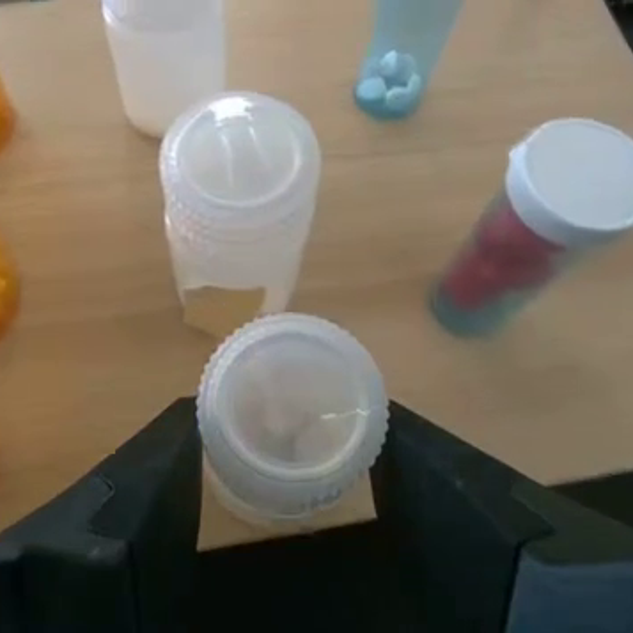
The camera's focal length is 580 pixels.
Question: In this image, is the white bottle at <293, 399> narrower than 1.5 cm?
Answer: No.

